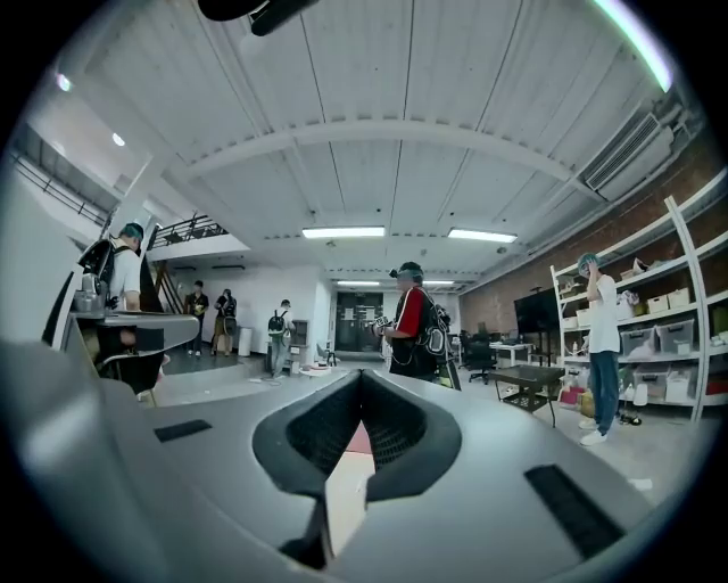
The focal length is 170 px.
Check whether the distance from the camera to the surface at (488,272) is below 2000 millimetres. Nope.
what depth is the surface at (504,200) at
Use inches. Approximately 77.8 inches.
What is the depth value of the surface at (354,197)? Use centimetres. About 227.8 centimetres.
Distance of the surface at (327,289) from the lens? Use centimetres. Depth: 523.2 centimetres.
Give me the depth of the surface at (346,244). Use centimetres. Roughly 358.6 centimetres from the viewpoint.
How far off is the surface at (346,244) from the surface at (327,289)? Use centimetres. I get 207.3 centimetres.
